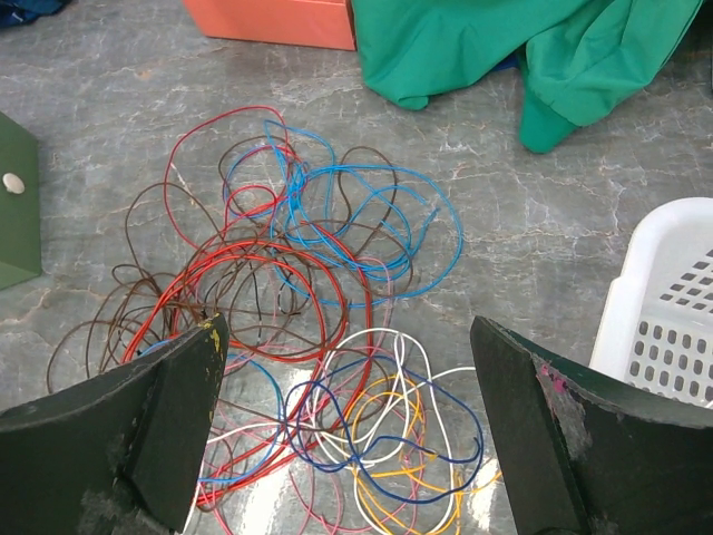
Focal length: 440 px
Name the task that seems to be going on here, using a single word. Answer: Sorting
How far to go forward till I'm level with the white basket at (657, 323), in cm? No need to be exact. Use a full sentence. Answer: Along the gripper's pointing direction, the white basket at (657, 323) lies ahead of the fingertips by 9 cm.
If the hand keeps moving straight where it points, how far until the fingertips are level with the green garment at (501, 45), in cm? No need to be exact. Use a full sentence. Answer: The fingertips would draw even with the green garment at (501, 45) after a forward move of 31 cm.
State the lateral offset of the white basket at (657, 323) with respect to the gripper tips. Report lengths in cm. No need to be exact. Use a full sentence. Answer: For the fingers to line up with the white basket at (657, 323), the hand should shift 23 cm right.
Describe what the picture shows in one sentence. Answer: Two dark gripper fingers reach over a tangle of red, brown, blue, white, yellow and pink wires on a gray floor, with green fabric, a white perforated basket and parts of an orange-red and a green box around the edges.
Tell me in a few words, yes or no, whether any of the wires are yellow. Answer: Yes, some are yellow.
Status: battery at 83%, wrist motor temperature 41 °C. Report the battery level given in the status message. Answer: The battery is at 83%.
